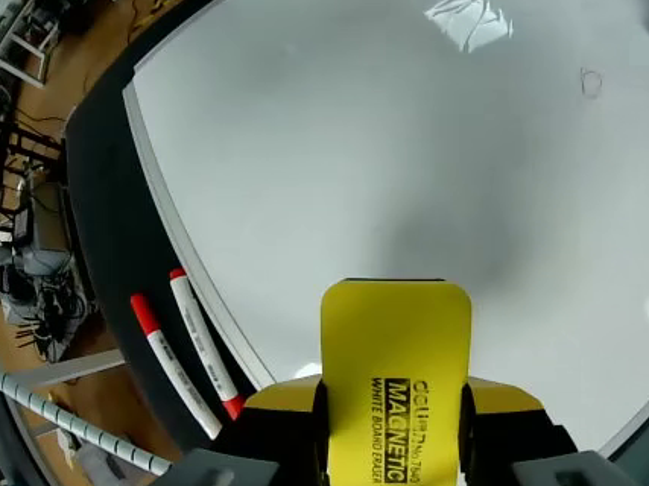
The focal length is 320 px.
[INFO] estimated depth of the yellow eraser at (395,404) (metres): 0.088
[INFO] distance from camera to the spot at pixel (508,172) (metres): 0.186
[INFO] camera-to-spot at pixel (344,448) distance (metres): 0.089
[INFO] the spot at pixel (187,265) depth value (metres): 0.236
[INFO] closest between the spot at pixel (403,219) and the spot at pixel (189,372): spot at pixel (403,219)
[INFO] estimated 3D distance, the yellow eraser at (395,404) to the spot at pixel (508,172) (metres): 0.172
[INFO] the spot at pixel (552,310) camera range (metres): 0.170
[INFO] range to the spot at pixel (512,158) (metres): 0.186
